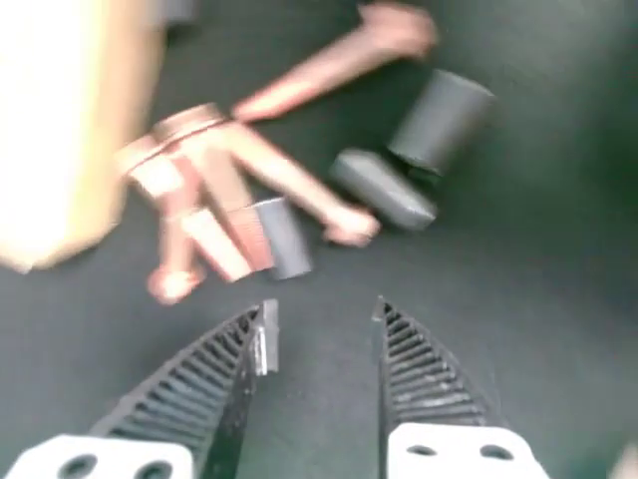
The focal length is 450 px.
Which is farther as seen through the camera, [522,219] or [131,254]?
[131,254]

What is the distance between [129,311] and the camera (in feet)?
0.810

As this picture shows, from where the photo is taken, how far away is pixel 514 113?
0.558 ft

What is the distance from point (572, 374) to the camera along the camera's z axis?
0.675ft

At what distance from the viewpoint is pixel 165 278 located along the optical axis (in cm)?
23.2

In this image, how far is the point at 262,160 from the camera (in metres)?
0.194

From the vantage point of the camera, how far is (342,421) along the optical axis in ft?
0.801

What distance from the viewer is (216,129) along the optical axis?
195 mm

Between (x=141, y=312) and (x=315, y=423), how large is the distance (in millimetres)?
113

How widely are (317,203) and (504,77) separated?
3.39 inches

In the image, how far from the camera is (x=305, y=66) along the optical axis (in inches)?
7.11

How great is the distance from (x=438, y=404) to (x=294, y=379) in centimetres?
16.3

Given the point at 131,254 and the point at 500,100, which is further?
the point at 131,254

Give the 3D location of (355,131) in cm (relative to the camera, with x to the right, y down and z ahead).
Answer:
(1.5, -4.5, 18.6)

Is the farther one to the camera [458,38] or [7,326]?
[7,326]

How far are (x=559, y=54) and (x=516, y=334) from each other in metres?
0.117

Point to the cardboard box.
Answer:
(60, 131)

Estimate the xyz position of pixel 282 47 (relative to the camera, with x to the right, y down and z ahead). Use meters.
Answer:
(-0.015, -0.077, 0.181)
